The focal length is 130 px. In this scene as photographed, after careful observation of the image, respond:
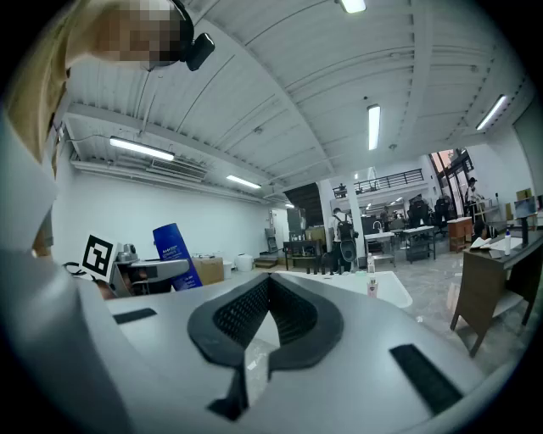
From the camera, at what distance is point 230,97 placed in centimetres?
128.8

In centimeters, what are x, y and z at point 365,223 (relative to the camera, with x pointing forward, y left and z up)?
(290.9, -246.1, -27.5)

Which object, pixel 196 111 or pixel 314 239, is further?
pixel 314 239

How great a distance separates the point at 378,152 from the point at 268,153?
2842 millimetres

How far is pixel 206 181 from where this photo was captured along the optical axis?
3.630 metres

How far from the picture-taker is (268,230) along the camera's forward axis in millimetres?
5359

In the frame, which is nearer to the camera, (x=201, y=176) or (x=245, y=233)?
(x=201, y=176)

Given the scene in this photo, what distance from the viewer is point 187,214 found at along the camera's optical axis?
10.344 ft

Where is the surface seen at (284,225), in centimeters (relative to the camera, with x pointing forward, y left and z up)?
(622.8, -66.7, -59.8)

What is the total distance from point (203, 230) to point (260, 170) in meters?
2.321

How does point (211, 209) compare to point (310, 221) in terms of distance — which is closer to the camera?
point (211, 209)

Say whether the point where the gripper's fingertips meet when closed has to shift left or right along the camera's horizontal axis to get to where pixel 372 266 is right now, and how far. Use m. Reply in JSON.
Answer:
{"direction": "right", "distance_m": 1.061}

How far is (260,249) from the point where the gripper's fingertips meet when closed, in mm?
5186

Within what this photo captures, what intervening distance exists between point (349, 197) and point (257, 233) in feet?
11.617

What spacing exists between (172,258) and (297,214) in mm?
4158

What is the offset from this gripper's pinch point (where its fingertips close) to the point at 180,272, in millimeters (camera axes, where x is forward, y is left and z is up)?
(76, 149, -50)

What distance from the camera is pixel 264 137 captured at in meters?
2.145

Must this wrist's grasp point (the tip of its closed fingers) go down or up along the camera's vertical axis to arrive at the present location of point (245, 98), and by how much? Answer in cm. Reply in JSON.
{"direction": "up", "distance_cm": 155.3}

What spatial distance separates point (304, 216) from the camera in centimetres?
435.1

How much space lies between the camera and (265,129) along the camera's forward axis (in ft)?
6.350

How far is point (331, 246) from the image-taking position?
3.451 metres

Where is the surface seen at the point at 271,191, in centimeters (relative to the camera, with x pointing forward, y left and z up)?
(488.6, -3.4, 80.6)

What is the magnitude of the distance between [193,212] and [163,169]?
4.743ft

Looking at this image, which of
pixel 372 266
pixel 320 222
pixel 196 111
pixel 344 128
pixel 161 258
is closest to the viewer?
pixel 161 258

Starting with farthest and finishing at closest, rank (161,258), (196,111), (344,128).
1. (344,128)
2. (196,111)
3. (161,258)

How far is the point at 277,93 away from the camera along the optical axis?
118.6cm

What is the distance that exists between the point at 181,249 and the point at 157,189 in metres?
3.649
